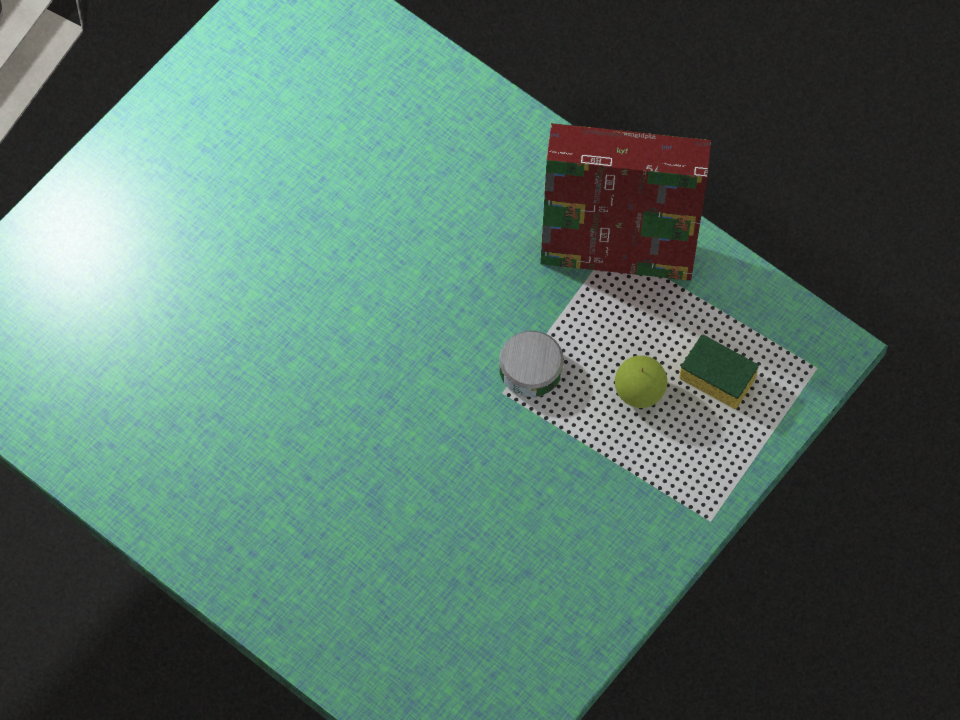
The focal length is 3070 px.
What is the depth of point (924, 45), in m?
5.266
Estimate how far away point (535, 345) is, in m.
4.055
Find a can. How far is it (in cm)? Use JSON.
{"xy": [531, 363], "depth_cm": 404.3}
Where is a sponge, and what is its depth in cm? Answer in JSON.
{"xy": [718, 371], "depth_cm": 403.6}
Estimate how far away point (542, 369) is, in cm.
404.0
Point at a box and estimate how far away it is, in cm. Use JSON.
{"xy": [623, 201], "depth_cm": 395.9}
